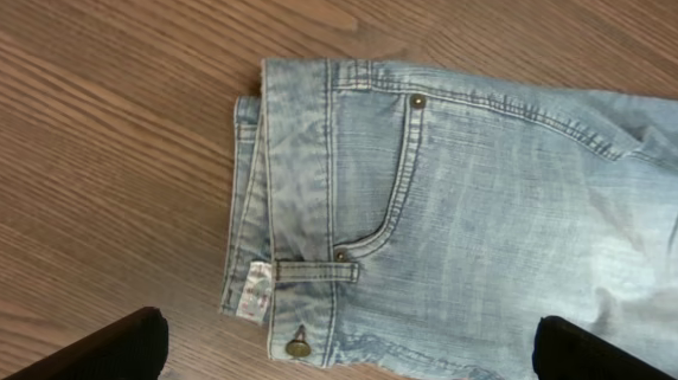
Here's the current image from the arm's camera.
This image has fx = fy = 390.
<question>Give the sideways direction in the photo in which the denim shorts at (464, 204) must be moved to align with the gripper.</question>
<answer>left</answer>
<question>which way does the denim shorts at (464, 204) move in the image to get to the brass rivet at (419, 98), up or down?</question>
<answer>up</answer>
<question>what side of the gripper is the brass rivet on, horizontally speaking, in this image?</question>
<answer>right</answer>
